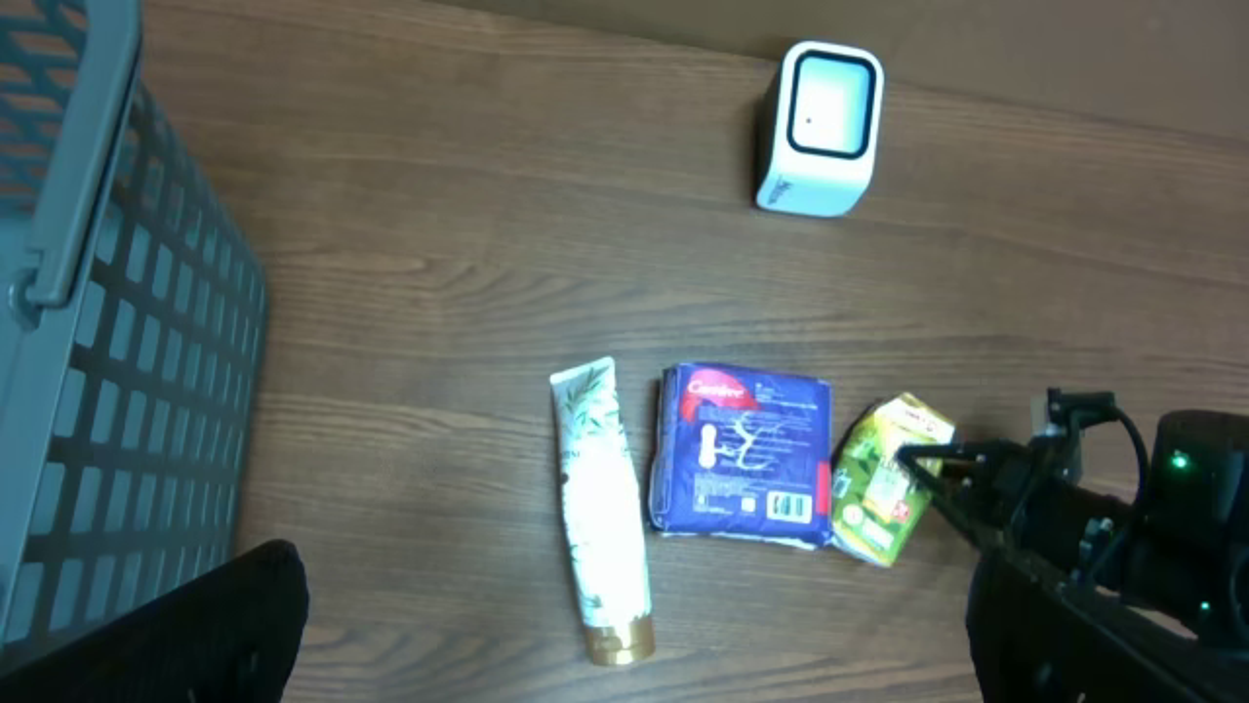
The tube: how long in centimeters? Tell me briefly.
around 21.1 centimeters
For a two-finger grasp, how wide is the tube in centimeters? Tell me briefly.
Around 5.2 centimeters across.
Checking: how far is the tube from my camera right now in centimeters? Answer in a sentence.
It's roughly 44.5 centimeters from the lens.
